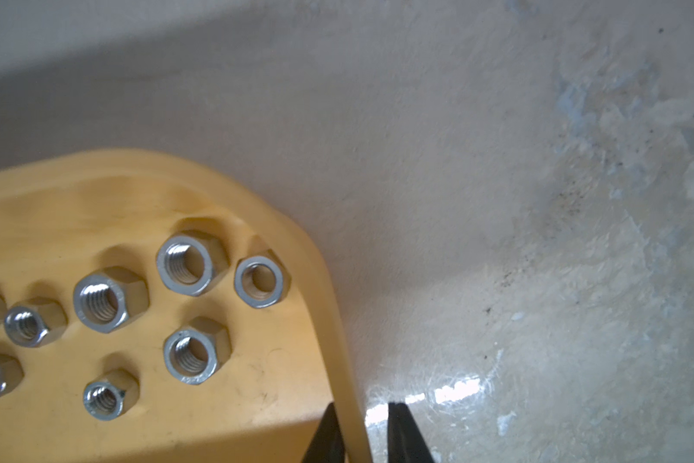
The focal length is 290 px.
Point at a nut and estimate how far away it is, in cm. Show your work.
Pixel: (110, 294)
Endpoints: (97, 271), (124, 325)
Span in the image = √((124 − 97)² + (325 − 271)²) = 60 px
Real span ≈ 2.5 cm
Distance from the camera = focal length × real span / span in the image = 290 × 2.5 / 60 = 12.1 cm
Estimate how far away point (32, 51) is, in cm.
12.7
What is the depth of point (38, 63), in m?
0.128
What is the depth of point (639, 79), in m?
0.126
